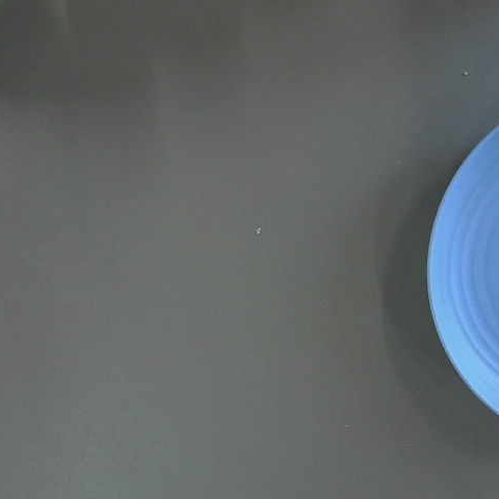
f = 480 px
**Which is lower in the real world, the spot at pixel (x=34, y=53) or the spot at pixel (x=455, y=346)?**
the spot at pixel (x=34, y=53)

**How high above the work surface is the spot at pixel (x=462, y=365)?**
around 29 mm

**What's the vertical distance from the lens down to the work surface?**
around 332 mm

